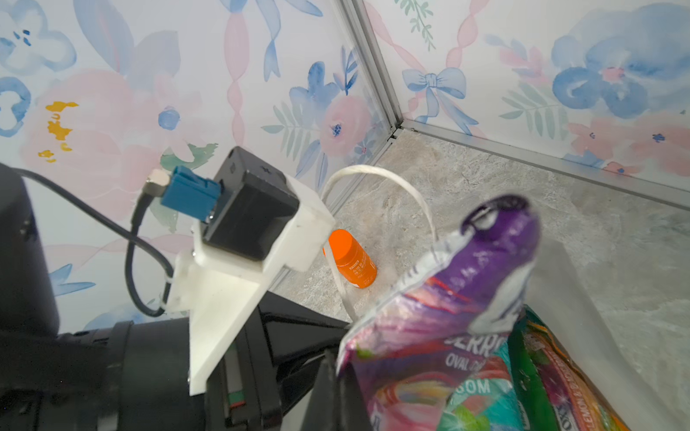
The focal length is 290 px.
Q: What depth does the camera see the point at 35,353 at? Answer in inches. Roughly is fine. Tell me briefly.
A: Somewhere near 4 inches.
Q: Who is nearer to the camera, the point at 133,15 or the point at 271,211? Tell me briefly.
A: The point at 271,211, by the look of it.
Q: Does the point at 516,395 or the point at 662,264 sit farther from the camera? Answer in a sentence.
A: The point at 662,264 is further away.
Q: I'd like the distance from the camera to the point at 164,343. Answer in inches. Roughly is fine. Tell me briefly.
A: About 6 inches from the camera.
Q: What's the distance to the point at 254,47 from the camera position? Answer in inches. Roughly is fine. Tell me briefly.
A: 18 inches.
